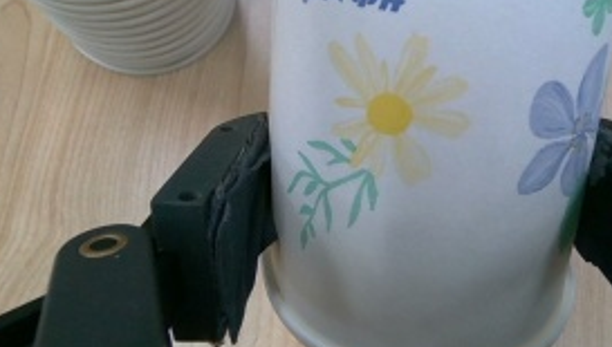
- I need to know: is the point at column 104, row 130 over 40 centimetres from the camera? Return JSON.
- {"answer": false}
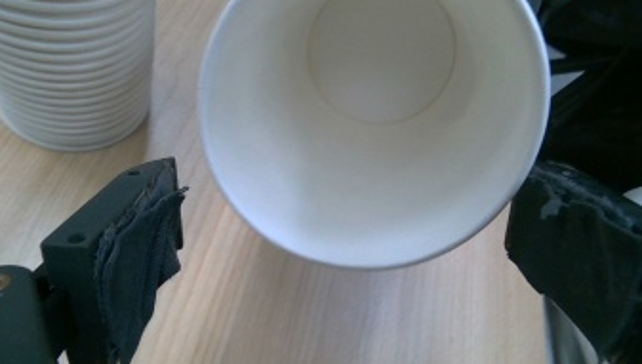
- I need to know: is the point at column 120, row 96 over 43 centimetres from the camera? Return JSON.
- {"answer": false}
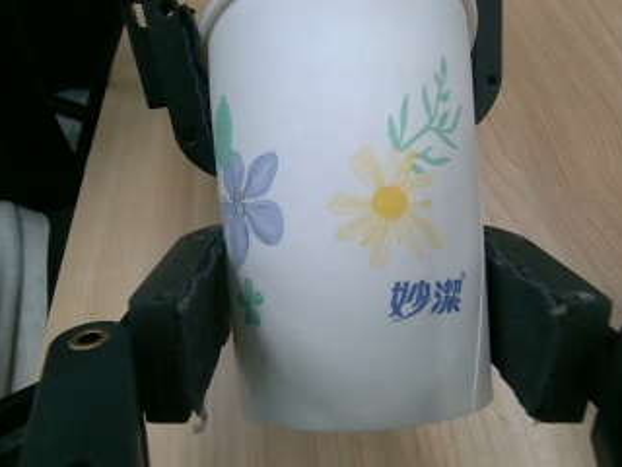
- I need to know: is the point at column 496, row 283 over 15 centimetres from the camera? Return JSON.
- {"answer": false}
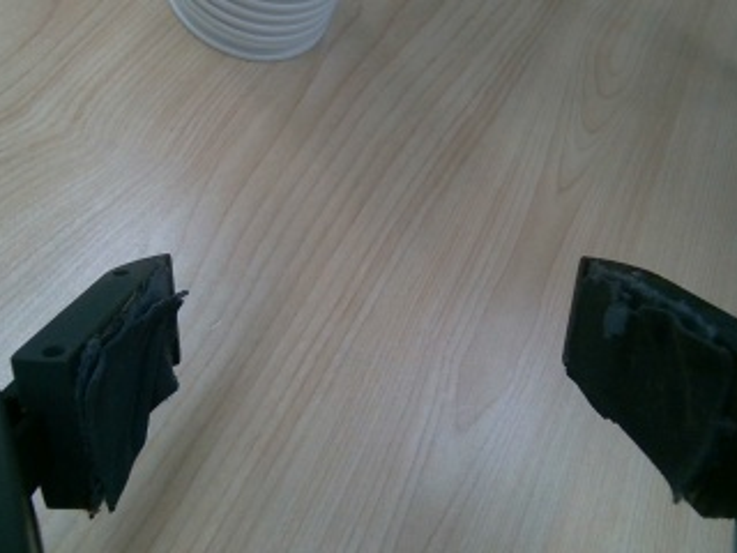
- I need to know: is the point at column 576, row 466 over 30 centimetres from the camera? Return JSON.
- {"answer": false}
